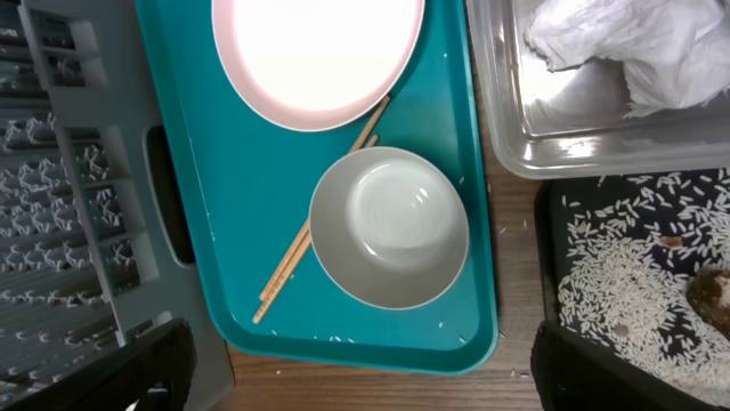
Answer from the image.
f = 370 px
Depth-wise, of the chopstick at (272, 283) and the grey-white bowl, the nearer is the grey-white bowl.
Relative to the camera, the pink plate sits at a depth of 30.6 centimetres.
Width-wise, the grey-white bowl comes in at 12.1 centimetres.
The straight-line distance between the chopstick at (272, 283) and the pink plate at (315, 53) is 22.4 centimetres.
